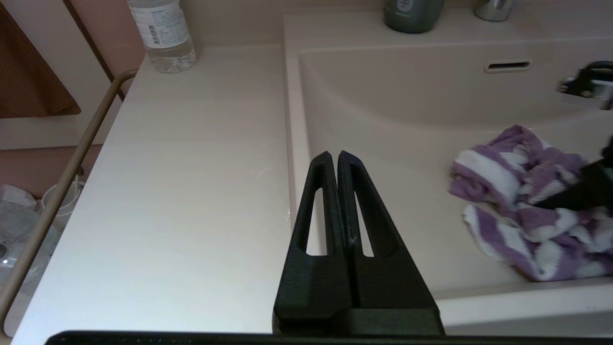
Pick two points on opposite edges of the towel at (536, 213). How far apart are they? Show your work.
True size ≈ 19.1 cm
Edges: (498, 136), (569, 278)
Size in pixels = sqrt((569 - 498)^2 + (278 - 136)^2) = 159 px
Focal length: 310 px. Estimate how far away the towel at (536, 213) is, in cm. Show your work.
Depth = focal length * true size / size in pixels = 310 * 19.1 / 159 = 37.2 cm
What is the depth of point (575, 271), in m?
0.319
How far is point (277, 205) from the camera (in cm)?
31.9
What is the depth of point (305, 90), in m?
0.371
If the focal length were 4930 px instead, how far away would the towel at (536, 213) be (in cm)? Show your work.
Depth = focal length * true size / size in pixels = 4930 * 19.1 / 159 = 592.2 cm
